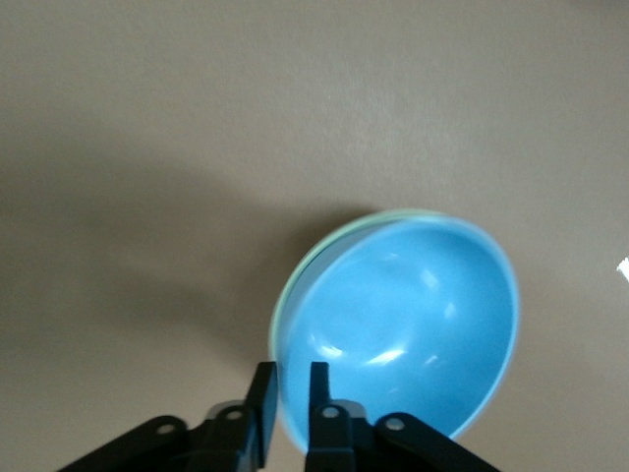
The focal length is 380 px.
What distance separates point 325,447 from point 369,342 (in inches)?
5.78

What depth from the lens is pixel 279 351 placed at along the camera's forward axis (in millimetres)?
172

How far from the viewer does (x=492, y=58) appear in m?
0.230

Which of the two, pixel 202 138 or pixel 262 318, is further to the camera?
pixel 262 318

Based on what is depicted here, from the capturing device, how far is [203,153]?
0.220 metres

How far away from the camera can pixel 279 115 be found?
0.221 meters

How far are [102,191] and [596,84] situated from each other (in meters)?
0.311

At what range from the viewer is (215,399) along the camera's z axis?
0.256m

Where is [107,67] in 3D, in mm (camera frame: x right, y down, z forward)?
(-113, -93, 203)

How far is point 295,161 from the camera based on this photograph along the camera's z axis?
22.8 centimetres

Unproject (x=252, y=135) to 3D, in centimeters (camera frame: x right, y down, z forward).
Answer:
(-3.8, -6.1, 22.1)

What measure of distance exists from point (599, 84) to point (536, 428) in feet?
0.838

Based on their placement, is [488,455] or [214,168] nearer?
[214,168]

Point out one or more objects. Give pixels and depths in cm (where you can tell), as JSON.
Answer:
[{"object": "green bowl", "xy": [313, 256]}, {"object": "blue bowl", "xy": [413, 324], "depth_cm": 23.9}]

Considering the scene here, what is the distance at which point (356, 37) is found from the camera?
21.7 cm

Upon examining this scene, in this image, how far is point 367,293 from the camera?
0.231m

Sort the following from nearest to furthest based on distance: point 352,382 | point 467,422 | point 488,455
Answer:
point 467,422, point 352,382, point 488,455

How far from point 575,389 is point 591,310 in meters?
0.067
